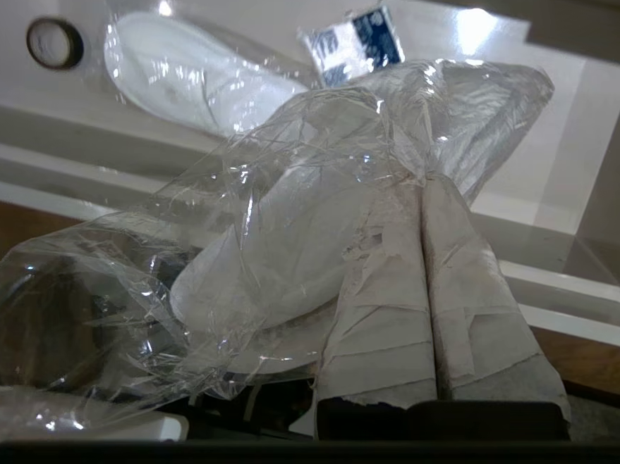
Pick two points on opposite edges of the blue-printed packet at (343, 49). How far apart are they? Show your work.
Real size ~ 10.3 cm
Edges: (314, 61), (394, 30)
Apparent size = sqrt((394 - 314)**2 + (61 - 30)**2) = 86 px
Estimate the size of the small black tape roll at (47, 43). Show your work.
Real size ~ 7.3 cm
Edges: (27, 43), (83, 43)
Apparent size = 83 - 27 = 56 px
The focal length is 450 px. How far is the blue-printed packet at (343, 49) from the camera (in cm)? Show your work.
Depth = focal length * real size / apparent size = 450 * 10.3 / 86 = 53.9 cm
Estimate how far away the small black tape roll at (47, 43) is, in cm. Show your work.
Depth = focal length * real size / apparent size = 450 * 7.3 / 56 = 58.7 cm
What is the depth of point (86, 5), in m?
0.569
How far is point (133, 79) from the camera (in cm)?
54.4
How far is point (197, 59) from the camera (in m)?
0.540
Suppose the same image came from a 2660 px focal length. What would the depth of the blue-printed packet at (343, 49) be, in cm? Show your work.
Depth = focal length * real size / apparent size = 2660 * 10.3 / 86 = 318.6 cm
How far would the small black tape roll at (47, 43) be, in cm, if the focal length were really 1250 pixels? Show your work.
Depth = focal length * real size / apparent size = 1250 * 7.3 / 56 = 162.9 cm
